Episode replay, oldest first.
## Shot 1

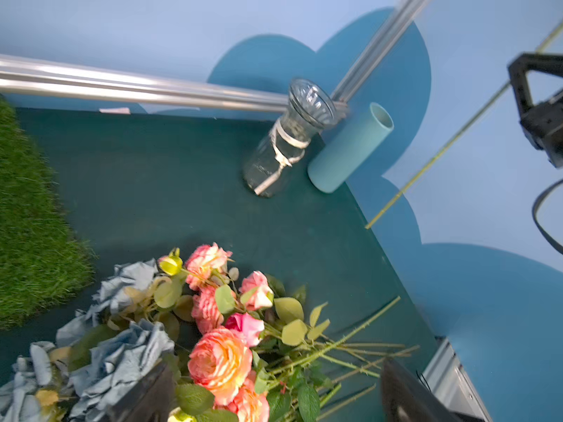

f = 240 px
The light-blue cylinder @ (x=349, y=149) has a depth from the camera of 55 centimetres.
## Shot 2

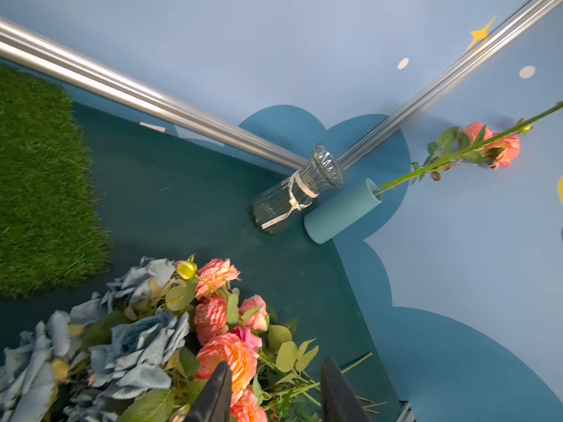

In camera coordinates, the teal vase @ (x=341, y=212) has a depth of 63 centimetres.
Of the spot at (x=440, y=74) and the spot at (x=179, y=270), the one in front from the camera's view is the spot at (x=179, y=270).
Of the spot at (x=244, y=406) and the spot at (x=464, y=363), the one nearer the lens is the spot at (x=244, y=406).
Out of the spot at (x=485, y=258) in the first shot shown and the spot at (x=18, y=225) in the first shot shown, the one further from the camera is the spot at (x=485, y=258) in the first shot shown.
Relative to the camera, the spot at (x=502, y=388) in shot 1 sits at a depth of 57 centimetres.
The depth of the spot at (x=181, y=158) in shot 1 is 46 centimetres.
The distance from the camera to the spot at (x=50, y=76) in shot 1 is 32 centimetres.
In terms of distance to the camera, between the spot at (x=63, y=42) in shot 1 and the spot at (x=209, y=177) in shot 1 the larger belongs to the spot at (x=209, y=177) in shot 1.
